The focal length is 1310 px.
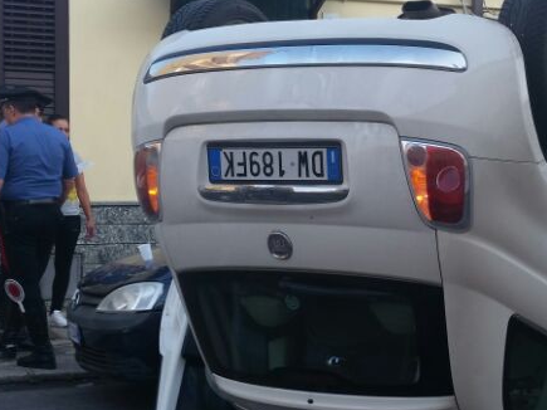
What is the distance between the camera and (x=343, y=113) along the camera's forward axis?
4.14 metres

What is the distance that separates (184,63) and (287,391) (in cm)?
121

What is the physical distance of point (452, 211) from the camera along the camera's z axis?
4.06 m

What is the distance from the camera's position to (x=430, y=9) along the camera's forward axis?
4.39 m

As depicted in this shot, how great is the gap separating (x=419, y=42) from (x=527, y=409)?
142 cm

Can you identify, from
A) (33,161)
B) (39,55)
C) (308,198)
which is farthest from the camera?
(39,55)

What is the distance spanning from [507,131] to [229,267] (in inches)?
43.1

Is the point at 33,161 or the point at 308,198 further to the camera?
the point at 33,161

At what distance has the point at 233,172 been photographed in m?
4.41

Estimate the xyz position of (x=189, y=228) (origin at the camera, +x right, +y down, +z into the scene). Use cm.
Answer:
(-29, 8, 460)

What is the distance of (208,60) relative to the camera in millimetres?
4482

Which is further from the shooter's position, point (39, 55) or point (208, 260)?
point (39, 55)

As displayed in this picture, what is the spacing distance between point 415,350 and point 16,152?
495cm

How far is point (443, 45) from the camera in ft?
13.4

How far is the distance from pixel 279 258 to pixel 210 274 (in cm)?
36

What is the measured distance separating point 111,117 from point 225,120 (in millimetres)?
7672

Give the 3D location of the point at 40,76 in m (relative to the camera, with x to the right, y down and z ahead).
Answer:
(-1.99, -1.11, 11.75)

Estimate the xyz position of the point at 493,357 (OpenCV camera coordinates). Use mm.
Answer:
(735, 513, 4340)

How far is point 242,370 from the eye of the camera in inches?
190

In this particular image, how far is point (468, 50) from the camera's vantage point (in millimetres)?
4061

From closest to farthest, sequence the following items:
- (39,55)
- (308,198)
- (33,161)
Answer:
1. (308,198)
2. (33,161)
3. (39,55)

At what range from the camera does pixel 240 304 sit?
4680 millimetres
